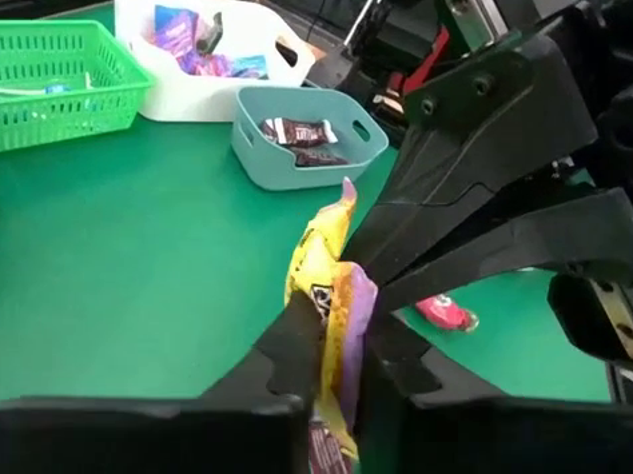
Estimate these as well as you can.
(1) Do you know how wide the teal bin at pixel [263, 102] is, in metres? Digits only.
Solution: 0.163
